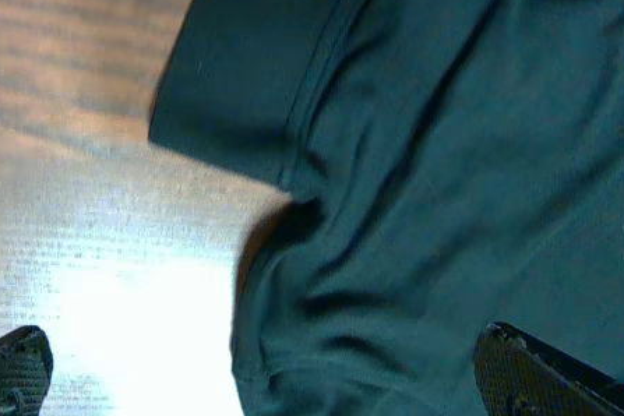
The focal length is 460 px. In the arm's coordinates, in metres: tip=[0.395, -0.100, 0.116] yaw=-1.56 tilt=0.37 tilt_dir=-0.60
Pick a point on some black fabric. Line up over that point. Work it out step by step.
Black fabric: at (448, 81)
Where the gripper would land: (205, 220)
Offset right in the picture ≈ 0.121 m
Offset up in the picture ≈ 0.067 m
Picture right, in the arm's axes = (cos(yaw), sin(yaw)) = (cos(-1.56), sin(-1.56)) = (0.011, -1.000)
Picture up, in the arm's axes = (-sin(yaw), cos(yaw)) = (1.000, 0.011)
Move = offset right × picture right + offset up × picture up = 0.121 × (0.011, -1.000) + 0.067 × (1.000, 0.011) = (0.068, -0.120) m
Goal = tip + move = (0.395, -0.100) + (0.068, -0.120) = (0.463, -0.220) m
Length of the move = √(0.068² + (-0.120)²) = 0.138 m
Lined up already (within 0.02 m)? 0.138 ≥ 0.02, so no
